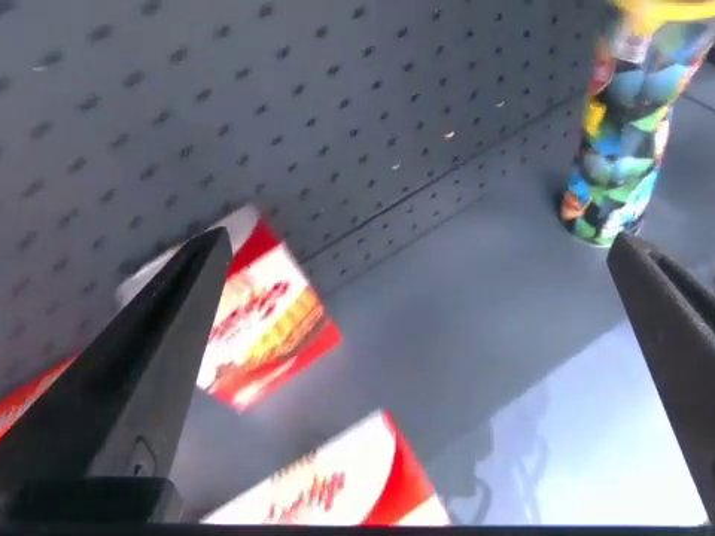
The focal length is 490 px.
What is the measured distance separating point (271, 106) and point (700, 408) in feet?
0.901

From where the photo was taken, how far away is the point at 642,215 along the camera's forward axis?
376mm

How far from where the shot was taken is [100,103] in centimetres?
25.4

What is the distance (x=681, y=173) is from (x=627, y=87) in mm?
189

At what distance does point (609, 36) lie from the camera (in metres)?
0.268

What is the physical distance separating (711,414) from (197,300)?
9.8 centimetres

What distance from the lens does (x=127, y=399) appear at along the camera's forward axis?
75 mm

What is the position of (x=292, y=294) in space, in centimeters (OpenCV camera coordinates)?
(-4.5, 1.8, 34.1)

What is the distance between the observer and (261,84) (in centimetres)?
28.6

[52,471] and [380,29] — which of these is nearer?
[52,471]

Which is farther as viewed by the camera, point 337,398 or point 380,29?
point 337,398

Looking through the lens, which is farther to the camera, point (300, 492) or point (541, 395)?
point (541, 395)

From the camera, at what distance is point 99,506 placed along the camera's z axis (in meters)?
0.063

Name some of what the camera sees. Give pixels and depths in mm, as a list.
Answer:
- can (626,134): 301 mm
- wafer box (255,322): 336 mm

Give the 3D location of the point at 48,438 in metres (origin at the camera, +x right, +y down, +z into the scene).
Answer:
(-0.043, 0.024, 0.069)

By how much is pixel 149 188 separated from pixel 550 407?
0.991 feet

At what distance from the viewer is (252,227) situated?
12.50 inches

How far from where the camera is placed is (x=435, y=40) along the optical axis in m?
0.319
